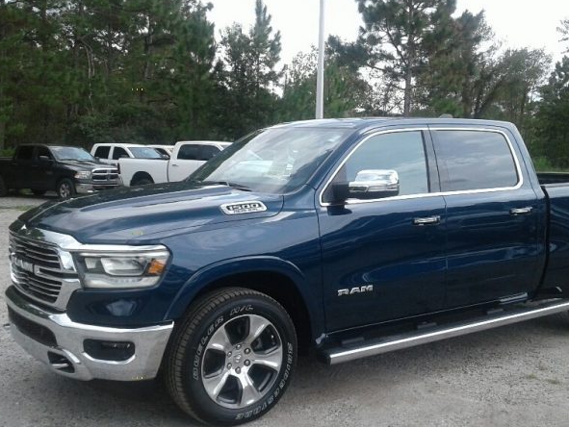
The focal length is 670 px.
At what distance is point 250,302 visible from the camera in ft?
13.3

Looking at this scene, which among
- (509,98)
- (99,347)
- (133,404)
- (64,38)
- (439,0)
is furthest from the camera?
(509,98)

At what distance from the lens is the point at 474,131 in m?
5.46

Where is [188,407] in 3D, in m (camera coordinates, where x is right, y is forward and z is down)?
(-0.55, 3.94, 1.11)

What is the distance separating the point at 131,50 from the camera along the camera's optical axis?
36052mm

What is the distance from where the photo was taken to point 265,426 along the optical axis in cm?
411

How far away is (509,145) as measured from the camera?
5676 millimetres

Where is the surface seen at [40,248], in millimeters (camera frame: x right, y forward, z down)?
(-1439, 4090, 205)

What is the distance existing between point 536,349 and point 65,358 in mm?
3799

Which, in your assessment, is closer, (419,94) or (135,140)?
(135,140)

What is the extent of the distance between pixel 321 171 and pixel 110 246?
150 cm

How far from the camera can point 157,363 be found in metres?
3.84

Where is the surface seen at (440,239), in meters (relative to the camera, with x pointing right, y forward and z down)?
(1.13, 4.83, 0.19)

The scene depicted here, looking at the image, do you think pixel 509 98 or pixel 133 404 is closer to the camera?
pixel 133 404

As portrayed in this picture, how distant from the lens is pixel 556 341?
5848 millimetres

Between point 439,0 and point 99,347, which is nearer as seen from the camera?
point 99,347

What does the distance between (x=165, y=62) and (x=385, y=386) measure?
108 ft

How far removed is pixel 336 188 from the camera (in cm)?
439

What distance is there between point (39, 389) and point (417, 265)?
2.73m

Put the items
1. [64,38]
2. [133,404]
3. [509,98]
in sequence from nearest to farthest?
[133,404]
[64,38]
[509,98]

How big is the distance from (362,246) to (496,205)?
1377mm

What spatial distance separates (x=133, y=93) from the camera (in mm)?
33970

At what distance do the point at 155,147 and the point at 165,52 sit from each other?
553 inches
